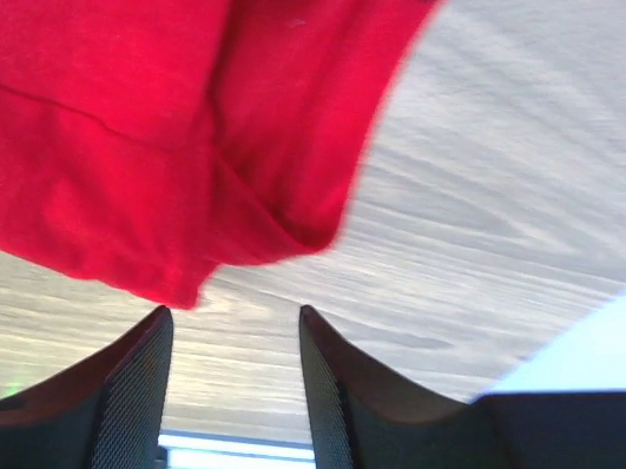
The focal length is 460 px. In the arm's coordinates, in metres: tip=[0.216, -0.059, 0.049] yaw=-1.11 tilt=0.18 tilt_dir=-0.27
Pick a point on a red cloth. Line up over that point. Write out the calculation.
Red cloth: at (137, 130)
Spot straight below the gripper: (225, 252)
Gap right in the picture ≈ -0.023 m
Gap up in the picture ≈ 0.051 m
Picture right, in the arm's axes = (cos(yaw), sin(yaw)) = (cos(-1.11), sin(-1.11)) = (0.445, -0.896)
Picture up, in the arm's axes = (-sin(yaw), cos(yaw)) = (0.896, 0.445)
Move = gap right × picture right + gap up × picture up = -0.023 × (0.445, -0.896) + 0.051 × (0.896, 0.445) = (0.035, 0.043) m
Goal = tip + move = (0.216, -0.059) + (0.035, 0.043) = (0.251, -0.016) m
Distance to move = √(0.035² + 0.043²) = 0.055 m
Lined up to begin with (within 0.02 m)? 0.055 ≥ 0.02, so no
